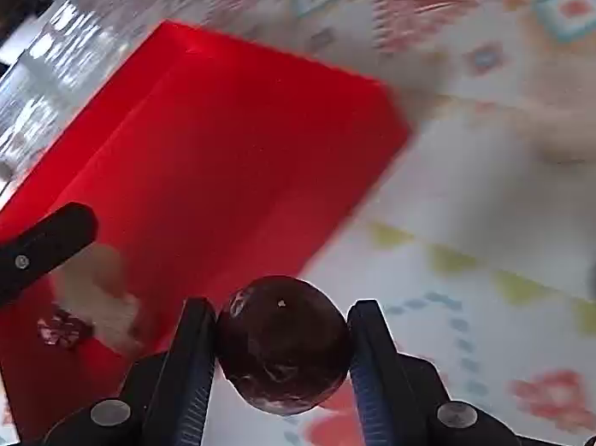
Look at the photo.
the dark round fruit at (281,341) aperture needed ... 28 millimetres
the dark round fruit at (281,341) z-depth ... 104 millimetres
